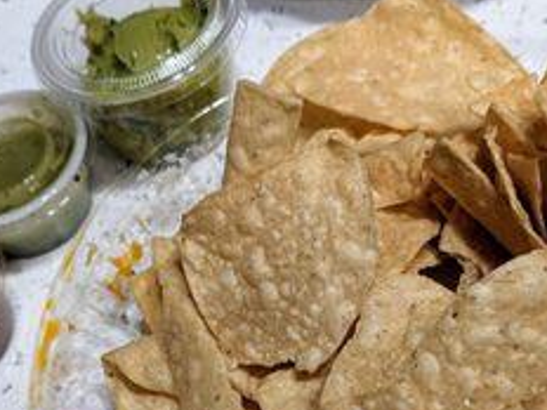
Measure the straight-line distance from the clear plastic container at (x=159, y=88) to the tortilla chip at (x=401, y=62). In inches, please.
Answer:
Approx. 3.2 inches.
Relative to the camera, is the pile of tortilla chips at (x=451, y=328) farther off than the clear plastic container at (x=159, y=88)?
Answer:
No.
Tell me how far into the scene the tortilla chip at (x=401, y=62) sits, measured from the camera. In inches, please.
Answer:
Approx. 14.9 inches.
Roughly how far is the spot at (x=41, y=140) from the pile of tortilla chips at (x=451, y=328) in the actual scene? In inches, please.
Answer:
Approx. 7.0 inches.
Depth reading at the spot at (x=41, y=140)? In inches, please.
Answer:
Approx. 16.9 inches.
